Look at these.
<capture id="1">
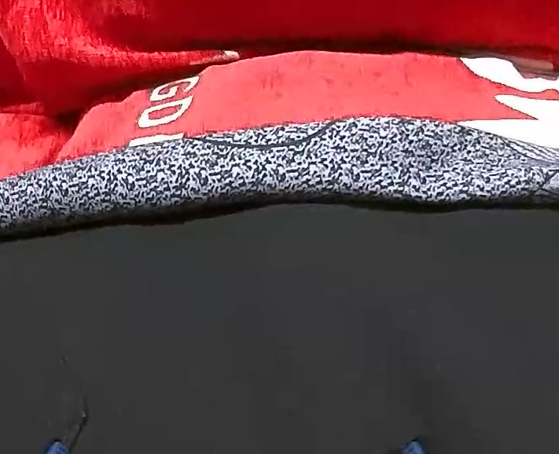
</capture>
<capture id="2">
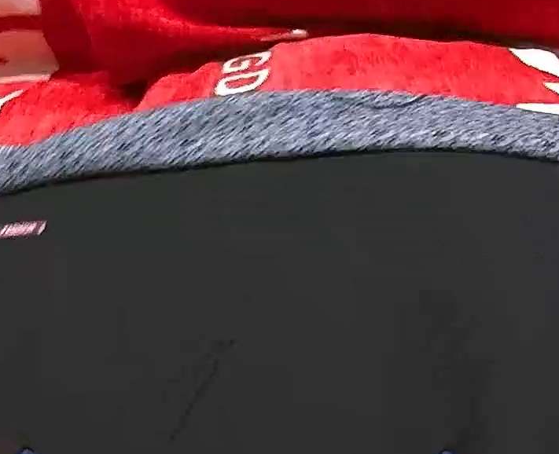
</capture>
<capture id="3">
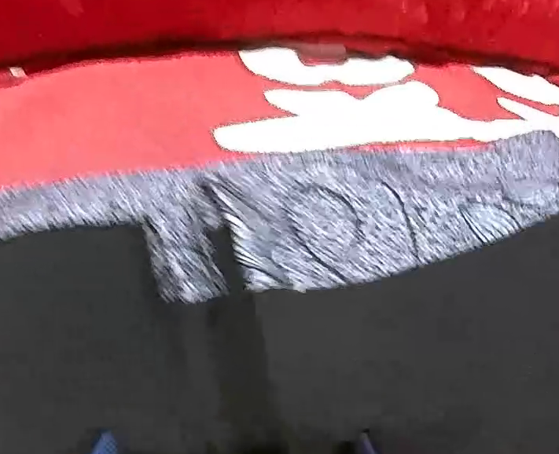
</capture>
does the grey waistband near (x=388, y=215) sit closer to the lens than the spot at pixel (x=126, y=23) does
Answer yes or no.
yes
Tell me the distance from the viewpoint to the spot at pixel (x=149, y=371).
153mm
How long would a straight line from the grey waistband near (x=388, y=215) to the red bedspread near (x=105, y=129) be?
168mm
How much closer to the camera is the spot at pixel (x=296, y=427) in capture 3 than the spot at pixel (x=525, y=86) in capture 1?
155mm
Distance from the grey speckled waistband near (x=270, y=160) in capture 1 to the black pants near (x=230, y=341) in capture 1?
71mm
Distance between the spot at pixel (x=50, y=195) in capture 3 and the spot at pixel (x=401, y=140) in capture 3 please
201mm
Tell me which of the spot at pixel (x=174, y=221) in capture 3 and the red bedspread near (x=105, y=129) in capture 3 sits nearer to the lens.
the spot at pixel (x=174, y=221) in capture 3
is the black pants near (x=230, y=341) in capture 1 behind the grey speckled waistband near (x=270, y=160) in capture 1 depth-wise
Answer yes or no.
no
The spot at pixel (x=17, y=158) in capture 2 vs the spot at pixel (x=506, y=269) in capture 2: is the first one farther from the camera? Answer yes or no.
yes
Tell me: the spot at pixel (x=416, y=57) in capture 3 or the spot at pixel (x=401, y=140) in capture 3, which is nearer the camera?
the spot at pixel (x=401, y=140) in capture 3
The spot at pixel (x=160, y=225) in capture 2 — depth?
170mm
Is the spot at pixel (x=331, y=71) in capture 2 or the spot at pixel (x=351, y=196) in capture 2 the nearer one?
the spot at pixel (x=351, y=196) in capture 2
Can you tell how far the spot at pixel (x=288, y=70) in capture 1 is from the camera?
288mm
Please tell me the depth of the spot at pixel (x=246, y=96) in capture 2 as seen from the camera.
201mm
